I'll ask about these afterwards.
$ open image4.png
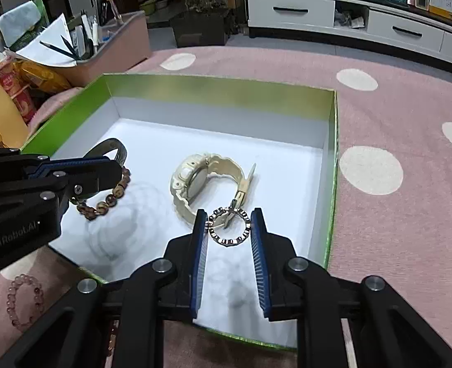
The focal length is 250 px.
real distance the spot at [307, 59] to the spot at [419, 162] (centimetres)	27.2
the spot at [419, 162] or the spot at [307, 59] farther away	spot at [307, 59]
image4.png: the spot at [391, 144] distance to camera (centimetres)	25.1
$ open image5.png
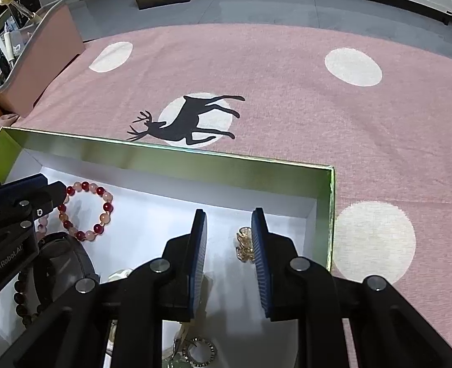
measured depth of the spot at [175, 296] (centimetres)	7.1
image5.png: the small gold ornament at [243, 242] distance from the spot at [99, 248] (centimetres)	11.5
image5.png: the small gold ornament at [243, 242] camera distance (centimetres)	17.3
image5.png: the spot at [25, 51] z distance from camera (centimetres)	23.4
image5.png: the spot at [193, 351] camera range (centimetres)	14.3
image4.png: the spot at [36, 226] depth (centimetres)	8.0
